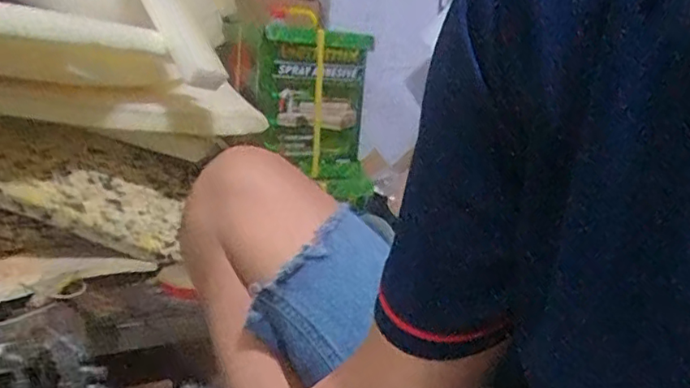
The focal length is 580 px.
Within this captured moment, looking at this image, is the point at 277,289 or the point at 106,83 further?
the point at 106,83

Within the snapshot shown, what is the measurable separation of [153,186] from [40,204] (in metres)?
0.206

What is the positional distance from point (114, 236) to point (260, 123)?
1.031 feet

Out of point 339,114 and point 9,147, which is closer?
point 9,147

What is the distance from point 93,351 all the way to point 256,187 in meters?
0.404

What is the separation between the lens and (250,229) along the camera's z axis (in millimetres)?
517

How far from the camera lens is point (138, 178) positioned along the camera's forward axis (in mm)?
989

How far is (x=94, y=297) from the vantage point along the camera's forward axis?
79.9 cm

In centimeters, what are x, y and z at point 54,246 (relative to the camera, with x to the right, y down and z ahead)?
(-43.6, 7.9, 87.8)

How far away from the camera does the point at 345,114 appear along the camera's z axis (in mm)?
1231

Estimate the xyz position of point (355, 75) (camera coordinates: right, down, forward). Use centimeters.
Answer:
(2.1, -24.6, 121.6)

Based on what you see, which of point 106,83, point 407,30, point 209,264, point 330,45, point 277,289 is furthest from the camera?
point 407,30

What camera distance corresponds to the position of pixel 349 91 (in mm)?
1220

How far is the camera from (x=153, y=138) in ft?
2.990

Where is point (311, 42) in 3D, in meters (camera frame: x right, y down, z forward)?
(-0.070, -0.313, 1.208)

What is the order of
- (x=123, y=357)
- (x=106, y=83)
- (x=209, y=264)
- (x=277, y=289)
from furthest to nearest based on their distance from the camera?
(x=106, y=83) > (x=123, y=357) > (x=209, y=264) > (x=277, y=289)

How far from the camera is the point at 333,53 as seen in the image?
117.1 centimetres

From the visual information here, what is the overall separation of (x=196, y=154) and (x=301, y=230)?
55.8cm

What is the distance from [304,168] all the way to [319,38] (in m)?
0.262

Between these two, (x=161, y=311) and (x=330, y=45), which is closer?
(x=161, y=311)

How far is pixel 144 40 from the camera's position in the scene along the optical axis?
0.901 m

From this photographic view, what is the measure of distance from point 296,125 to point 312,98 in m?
0.076

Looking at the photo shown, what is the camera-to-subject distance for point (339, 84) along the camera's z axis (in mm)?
1198
